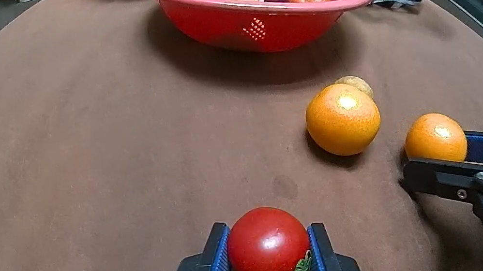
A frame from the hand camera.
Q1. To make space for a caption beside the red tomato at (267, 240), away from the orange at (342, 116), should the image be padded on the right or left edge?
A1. left

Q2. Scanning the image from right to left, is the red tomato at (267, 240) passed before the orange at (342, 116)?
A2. no

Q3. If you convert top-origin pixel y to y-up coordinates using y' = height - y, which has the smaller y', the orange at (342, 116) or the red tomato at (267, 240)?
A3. the red tomato

